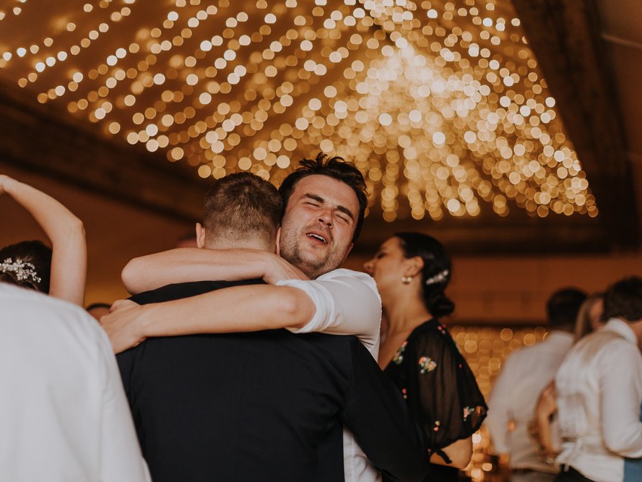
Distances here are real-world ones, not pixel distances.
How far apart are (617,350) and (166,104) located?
10.7ft

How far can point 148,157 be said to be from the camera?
6125 mm

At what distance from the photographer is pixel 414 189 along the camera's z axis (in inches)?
294

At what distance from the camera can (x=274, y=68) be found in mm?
4816

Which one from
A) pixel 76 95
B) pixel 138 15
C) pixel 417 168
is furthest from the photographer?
pixel 417 168

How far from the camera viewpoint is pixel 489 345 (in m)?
8.69

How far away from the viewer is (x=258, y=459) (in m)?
1.38

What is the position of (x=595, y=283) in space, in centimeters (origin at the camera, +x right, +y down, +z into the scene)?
(306, 47, 823)

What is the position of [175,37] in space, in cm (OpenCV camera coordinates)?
(-79, -111, 404)

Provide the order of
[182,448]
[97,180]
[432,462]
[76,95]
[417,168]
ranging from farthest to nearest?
[417,168] > [97,180] > [76,95] > [432,462] > [182,448]

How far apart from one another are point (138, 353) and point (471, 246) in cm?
732

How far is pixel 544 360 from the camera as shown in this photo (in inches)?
153

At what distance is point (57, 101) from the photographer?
15.6 ft

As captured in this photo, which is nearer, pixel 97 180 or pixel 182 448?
pixel 182 448

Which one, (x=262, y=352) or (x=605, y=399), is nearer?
(x=262, y=352)

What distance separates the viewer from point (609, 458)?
2.72m

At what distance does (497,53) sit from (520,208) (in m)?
4.03

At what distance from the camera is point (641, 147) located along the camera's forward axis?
5.13 meters

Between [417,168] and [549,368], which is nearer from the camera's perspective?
[549,368]

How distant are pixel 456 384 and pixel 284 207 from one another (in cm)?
84

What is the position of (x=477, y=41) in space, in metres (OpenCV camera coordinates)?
(0.87, -1.11, 4.10)

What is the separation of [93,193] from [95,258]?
1.08 meters

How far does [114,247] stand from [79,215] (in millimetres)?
792
